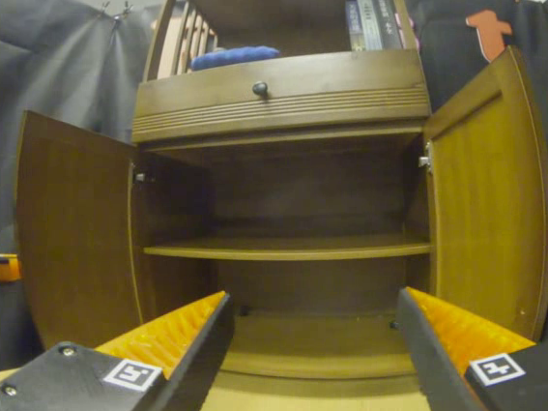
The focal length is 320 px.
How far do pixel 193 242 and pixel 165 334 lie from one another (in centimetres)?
63.1

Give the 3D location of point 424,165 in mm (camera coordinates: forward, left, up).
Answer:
(479, -256, 72)

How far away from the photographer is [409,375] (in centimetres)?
53.4

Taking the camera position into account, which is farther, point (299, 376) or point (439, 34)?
point (439, 34)

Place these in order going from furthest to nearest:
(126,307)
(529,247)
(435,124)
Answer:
(126,307) > (435,124) > (529,247)

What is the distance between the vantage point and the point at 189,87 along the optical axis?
556 mm

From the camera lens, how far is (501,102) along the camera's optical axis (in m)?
0.22

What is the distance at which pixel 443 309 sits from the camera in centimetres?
12.2

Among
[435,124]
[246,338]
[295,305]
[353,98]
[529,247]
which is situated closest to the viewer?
[529,247]

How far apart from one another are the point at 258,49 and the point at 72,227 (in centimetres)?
52.3

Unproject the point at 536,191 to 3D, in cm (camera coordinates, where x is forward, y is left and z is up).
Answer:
(18.2, -20.7, 0.4)

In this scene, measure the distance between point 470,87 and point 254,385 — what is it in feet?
2.37

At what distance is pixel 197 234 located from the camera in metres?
0.84

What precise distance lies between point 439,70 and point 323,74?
62.5cm

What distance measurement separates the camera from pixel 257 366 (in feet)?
2.02

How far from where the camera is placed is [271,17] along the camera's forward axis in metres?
0.87

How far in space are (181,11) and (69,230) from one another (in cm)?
81.9

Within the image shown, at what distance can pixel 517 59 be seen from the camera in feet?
0.58

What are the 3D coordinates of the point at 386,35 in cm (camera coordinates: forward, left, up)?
(57.2, -24.8, 43.6)

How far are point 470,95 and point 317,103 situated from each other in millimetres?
271

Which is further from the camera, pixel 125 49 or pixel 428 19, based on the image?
pixel 125 49

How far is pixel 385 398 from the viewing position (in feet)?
1.56

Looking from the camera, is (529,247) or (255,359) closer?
(529,247)
